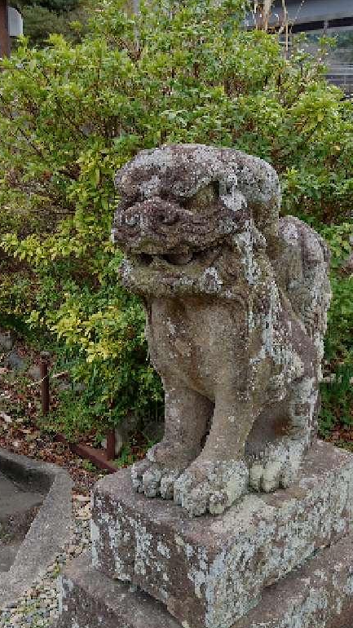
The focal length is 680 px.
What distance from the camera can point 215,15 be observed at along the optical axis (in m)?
5.10

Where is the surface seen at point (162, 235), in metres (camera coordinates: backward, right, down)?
(-1.81, -0.04, -0.21)

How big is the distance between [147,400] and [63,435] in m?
0.95

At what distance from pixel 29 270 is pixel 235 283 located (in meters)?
4.76

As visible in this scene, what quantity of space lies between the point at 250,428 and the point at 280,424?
0.22 metres

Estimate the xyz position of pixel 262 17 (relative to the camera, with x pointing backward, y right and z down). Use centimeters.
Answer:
(-552, 69, -235)

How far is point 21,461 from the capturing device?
485 centimetres

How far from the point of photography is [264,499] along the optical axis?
2312mm

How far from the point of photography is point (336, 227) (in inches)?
171

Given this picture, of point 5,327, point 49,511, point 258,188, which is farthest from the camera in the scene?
point 5,327

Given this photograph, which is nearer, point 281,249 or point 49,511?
point 281,249

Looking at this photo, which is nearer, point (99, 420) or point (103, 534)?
point (103, 534)

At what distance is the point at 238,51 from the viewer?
4.68 m

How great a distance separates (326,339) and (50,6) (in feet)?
38.4

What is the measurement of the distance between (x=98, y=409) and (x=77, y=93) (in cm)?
207

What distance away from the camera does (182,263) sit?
1903 mm

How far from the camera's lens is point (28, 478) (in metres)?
4.80

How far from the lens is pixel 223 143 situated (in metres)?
4.37

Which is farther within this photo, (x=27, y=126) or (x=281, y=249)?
(x=27, y=126)

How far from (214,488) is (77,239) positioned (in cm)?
290

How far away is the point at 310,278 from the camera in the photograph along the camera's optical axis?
2.48 metres

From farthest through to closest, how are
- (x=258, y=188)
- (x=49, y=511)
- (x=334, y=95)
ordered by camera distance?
(x=334, y=95)
(x=49, y=511)
(x=258, y=188)

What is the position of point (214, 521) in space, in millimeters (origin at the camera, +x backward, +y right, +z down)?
(-2143, 121, 671)
